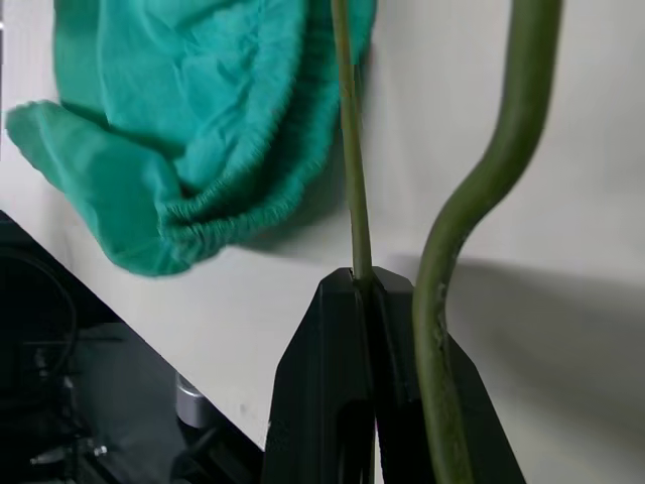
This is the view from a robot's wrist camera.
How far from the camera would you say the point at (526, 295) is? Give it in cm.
The depth of the point at (526, 295) is 9.3 cm.
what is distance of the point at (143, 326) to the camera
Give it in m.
Along the camera's viewing axis, the point at (143, 326) is 0.227 m out.
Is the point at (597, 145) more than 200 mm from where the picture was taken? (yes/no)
No
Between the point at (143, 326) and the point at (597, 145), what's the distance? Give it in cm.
Measured point to point, the point at (143, 326) and the point at (597, 145) are 22.6 cm apart.
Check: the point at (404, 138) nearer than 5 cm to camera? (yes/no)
No
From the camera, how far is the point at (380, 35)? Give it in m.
The range from the camera to the point at (380, 35) is 0.117 m.
